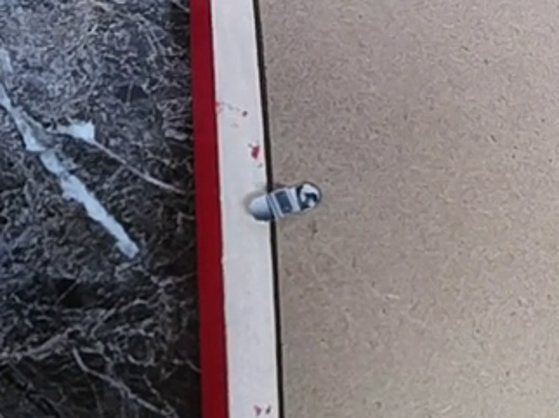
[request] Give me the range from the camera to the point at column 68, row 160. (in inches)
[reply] 6.7 in.
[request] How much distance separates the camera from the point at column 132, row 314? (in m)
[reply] The depth is 0.167 m.
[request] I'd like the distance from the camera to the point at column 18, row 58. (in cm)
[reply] About 17.0 cm from the camera.
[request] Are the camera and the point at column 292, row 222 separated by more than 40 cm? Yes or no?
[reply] no
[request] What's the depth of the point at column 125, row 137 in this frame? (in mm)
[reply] It's 180 mm away.
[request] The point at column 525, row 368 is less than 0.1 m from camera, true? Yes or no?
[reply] no
